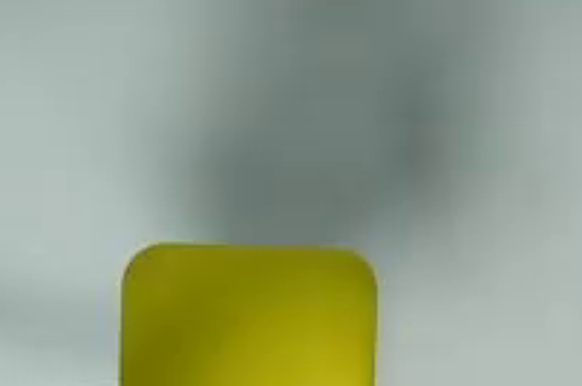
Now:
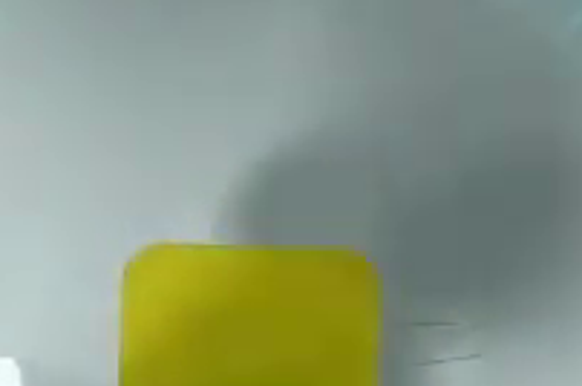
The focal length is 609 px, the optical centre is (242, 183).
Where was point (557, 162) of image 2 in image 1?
out of view
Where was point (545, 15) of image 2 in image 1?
out of view
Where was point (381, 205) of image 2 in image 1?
out of view
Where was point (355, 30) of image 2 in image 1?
out of view
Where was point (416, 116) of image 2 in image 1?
out of view
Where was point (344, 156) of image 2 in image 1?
out of view
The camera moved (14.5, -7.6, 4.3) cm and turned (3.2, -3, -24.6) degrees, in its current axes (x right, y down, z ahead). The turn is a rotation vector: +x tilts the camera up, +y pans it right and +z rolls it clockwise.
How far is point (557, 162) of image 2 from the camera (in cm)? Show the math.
Match in image 1: out of view, so can't triangulate
Estimated depth ≈ 19.1 cm
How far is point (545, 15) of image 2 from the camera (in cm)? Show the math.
Match in image 1: out of view, so can't triangulate
Estimated depth ≈ 19.5 cm
